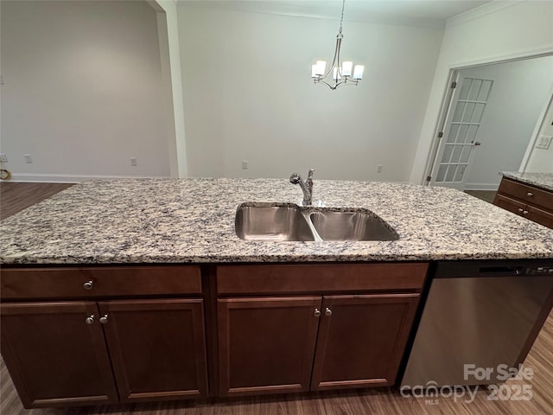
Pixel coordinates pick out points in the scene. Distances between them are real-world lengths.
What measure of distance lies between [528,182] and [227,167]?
11.9 ft

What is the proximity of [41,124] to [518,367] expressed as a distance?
606cm

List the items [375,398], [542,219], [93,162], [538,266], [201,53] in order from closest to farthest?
[538,266], [375,398], [542,219], [201,53], [93,162]

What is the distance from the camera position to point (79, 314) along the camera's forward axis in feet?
3.30

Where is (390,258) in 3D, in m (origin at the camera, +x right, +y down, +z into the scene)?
(0.44, 0.20, 1.01)

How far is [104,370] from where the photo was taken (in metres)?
1.12

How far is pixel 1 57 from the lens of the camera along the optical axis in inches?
150

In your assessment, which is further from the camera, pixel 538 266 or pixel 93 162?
pixel 93 162

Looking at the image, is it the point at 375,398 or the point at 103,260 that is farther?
the point at 375,398

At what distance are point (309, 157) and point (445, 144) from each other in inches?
84.3

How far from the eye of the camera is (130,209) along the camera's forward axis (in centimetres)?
126

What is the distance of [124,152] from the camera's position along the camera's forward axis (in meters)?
4.39

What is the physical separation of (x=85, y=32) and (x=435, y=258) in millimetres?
5183

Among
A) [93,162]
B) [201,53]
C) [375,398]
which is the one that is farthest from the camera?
[93,162]

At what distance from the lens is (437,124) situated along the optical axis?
4.05 meters

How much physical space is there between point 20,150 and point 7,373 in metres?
4.23

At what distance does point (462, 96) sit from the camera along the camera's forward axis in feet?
13.0

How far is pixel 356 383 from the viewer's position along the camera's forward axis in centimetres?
130

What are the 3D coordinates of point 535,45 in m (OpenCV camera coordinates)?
(2.62, -1.64, 2.65)

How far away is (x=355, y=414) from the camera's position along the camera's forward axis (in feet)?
4.31

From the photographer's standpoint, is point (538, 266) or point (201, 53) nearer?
point (538, 266)

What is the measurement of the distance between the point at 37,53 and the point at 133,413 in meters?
5.01

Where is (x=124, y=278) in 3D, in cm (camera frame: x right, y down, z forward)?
(-55, 26, 96)
